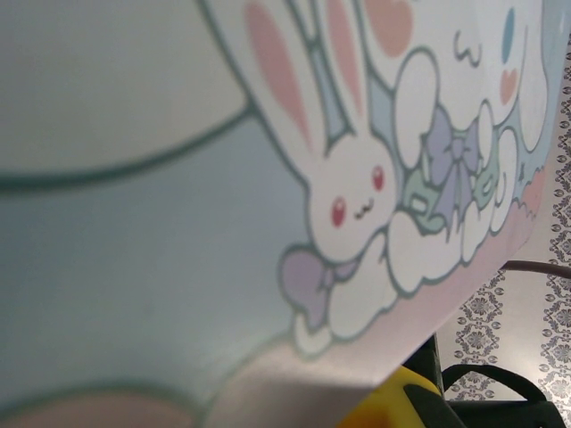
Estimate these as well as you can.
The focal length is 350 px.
1. Estimate, in the real 3D scene, the distance from pixel (484, 405) to pixel (537, 322).
[A] 20.4 inches
[B] 38.7 inches
[A] 20.4 inches
2. What's the depth to pixel (537, 322)?
[A] 23.4 inches
[B] 99.3 inches
[C] 48.2 inches
[A] 23.4 inches
3. what depth is pixel (563, 308) at
[A] 46.0 inches
[B] 23.1 inches
[B] 23.1 inches
4. Say the depth of pixel (484, 405).
[A] 2.8 inches
[B] 3.9 inches
[C] 7.8 inches
[D] 5.5 inches
[C] 7.8 inches
5. How far off is pixel (515, 282) from whoever took this picture?
[A] 23.7 inches
[B] 47.3 inches
[C] 33.5 inches
[A] 23.7 inches
6. What's the camera's distance to pixel (488, 325)?
[A] 23.9 inches
[B] 45.3 inches
[A] 23.9 inches
7. distance from camera to pixel (568, 341)?
[A] 23.0 inches
[B] 5.7 inches
[C] 2.8 inches
[D] 11.4 inches
[A] 23.0 inches
8. At what distance from the camera does pixel (554, 156) appear?
[A] 59.3 inches
[B] 94.0 inches
[C] 23.6 inches
[D] 37.4 inches
[C] 23.6 inches
